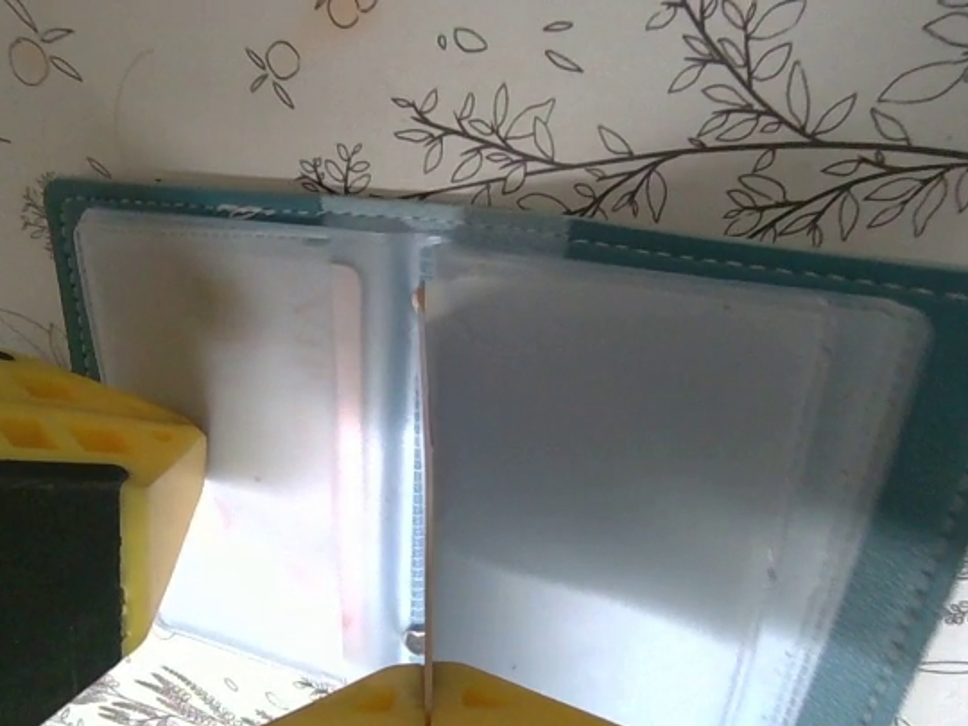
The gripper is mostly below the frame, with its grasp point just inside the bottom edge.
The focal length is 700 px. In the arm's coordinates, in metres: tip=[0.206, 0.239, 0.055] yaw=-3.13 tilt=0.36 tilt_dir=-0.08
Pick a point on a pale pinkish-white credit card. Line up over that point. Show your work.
Pale pinkish-white credit card: pixel (427, 484)
Where the gripper would land: (504, 533)
Gap right in the image ≈ -0.014 m
Gap up in the image ≈ 0.009 m
Image right, in the arm's axes = (cos(yaw), sin(yaw)) = (cos(-3.13), sin(-3.13)) = (-1.000, -0.012)
Image up, in the arm's axes = (-sin(yaw), cos(yaw)) = (0.012, -1.000)
Move = gap right × image right + gap up × image up = -0.014 × (-1.000, -0.012) + 0.009 × (0.012, -1.000) = (0.014, -0.009) m
New position = tip + move = (0.206, 0.239) + (0.014, -0.009) = (0.220, 0.230) m
Length of the move = √(0.014² + (-0.009)²) = 0.017 m
Lined up before the move (within 0.02 m)? 0.017 < 0.02, so yes
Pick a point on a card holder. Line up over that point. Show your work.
Card holder: pixel (897, 592)
Where the gripper would land: (504, 533)
Gap right in the image ≈ 0.065 m
Gap up in the image ≈ 0.000 m
Image right, in the arm's axes = (cos(yaw), sin(yaw)) = (cos(-3.13), sin(-3.13)) = (-1.000, -0.012)
Image up, in the arm's axes = (-sin(yaw), cos(yaw)) = (0.012, -1.000)
Move = gap right × image right + gap up × image up = 0.065 × (-1.000, -0.012) + 0.000 × (0.012, -1.000) = (-0.065, -0.001) m
New position = tip + move = (0.206, 0.239) + (-0.065, -0.001) = (0.141, 0.238) m
Length of the move = √((-0.065)² + (-0.001)²) = 0.065 m
Lined up before the move (within 0.02 m)? 0.065 ≥ 0.02, so no
